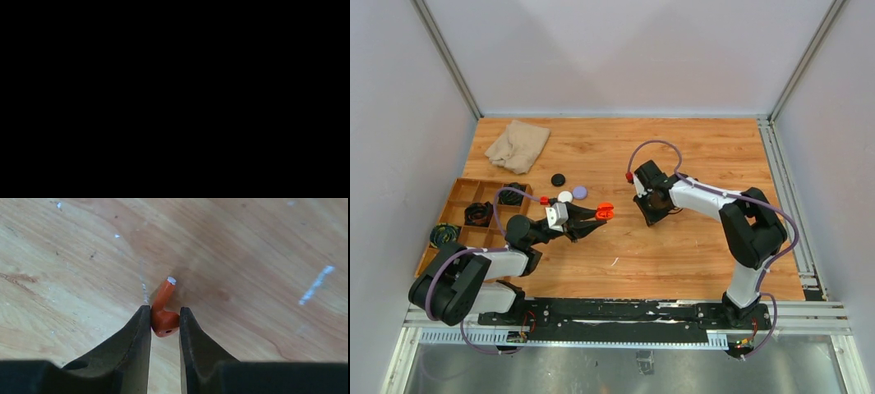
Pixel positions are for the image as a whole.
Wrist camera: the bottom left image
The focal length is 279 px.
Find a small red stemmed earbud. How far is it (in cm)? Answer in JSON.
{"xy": [161, 309], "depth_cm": 14.9}
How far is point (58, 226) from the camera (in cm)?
13.3
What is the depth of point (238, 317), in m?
0.158
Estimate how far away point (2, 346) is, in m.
0.179
